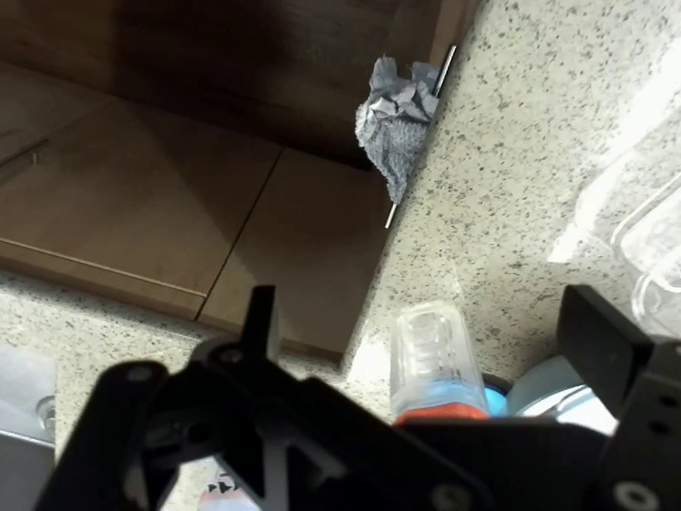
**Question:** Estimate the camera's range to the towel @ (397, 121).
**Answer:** Somewhere near 0.530 metres.

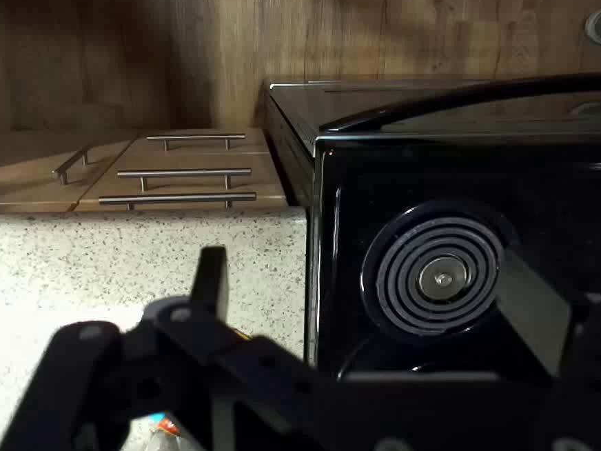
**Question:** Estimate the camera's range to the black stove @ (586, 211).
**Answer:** Somewhere near 0.583 metres.

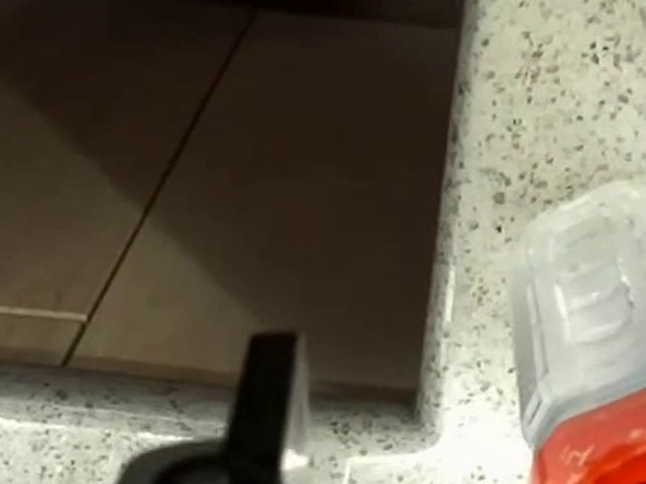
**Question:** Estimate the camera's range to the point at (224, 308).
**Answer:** Somewhere near 0.643 metres.

